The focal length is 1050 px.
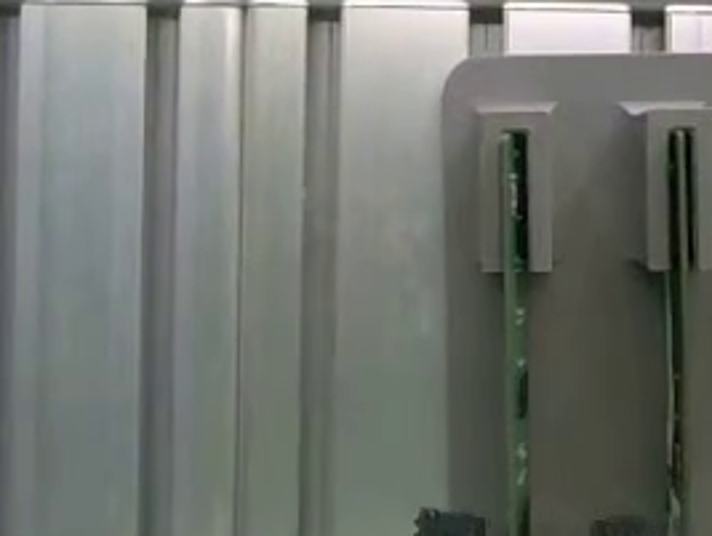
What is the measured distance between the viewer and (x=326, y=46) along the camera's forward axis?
25.9 centimetres

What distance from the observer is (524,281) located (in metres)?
0.24

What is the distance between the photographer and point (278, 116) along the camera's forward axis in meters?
0.26

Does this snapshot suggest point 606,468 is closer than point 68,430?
Yes

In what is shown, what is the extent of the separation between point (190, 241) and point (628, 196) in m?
0.11

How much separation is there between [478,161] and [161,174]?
7.8 cm

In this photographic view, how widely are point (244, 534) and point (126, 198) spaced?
0.09m

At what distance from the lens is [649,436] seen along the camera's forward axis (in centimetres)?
24.7

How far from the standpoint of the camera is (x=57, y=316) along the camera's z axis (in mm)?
268

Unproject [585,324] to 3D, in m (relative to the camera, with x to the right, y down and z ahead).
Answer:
(0.054, 0.013, 0.246)

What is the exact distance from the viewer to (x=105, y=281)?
0.874 ft

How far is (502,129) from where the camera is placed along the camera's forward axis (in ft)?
0.74

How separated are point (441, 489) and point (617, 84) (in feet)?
0.35

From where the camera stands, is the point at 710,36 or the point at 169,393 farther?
the point at 169,393

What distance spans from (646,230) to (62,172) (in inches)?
5.56

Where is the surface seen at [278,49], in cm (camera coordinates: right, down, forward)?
(-1.9, -5.4, 25.7)

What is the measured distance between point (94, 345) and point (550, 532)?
119mm

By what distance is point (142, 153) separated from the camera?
26.2cm

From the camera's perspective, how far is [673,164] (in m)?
0.22

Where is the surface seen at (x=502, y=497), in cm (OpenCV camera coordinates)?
(3.5, 5.4, 25.4)

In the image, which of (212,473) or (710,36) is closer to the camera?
(710,36)
